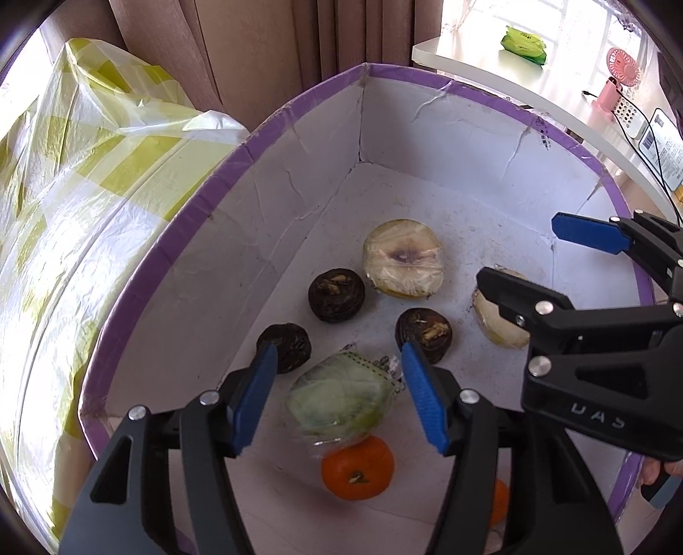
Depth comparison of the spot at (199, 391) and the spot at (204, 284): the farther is the spot at (199, 391).
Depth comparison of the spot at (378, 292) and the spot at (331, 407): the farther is the spot at (378, 292).
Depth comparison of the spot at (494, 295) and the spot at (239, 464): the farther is the spot at (239, 464).
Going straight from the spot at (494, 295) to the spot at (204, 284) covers 142 millimeters.
